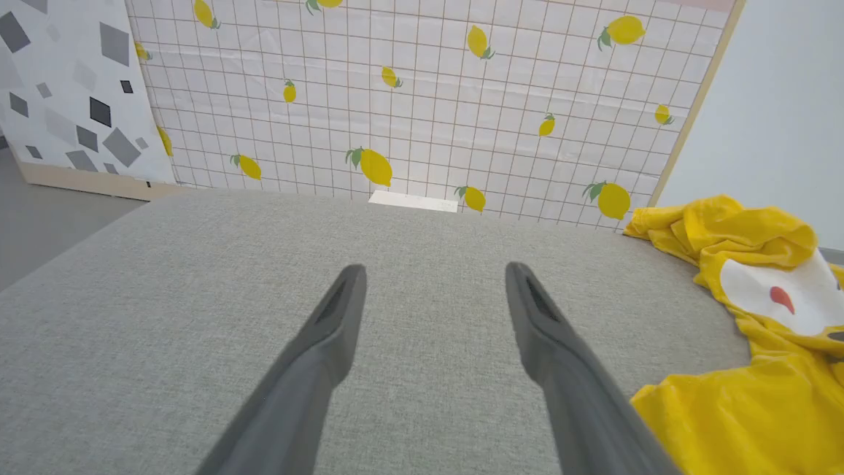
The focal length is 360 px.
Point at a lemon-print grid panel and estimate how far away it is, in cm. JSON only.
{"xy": [424, 94], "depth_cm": 77.3}
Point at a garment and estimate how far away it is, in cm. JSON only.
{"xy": [760, 408], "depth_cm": 17.0}
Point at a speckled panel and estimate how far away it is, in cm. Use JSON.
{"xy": [59, 87], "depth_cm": 84.8}
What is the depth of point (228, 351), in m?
0.208
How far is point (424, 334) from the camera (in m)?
0.227
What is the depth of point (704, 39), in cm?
65.3
